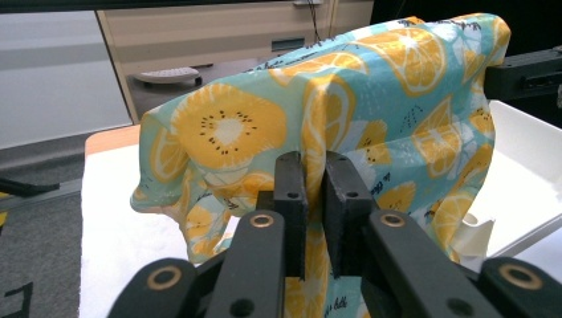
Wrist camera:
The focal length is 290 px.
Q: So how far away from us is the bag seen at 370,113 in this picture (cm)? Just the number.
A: 11.9
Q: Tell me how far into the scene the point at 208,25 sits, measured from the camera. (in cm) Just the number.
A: 139.3
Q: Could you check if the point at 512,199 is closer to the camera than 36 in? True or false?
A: True.
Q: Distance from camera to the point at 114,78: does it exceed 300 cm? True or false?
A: False.
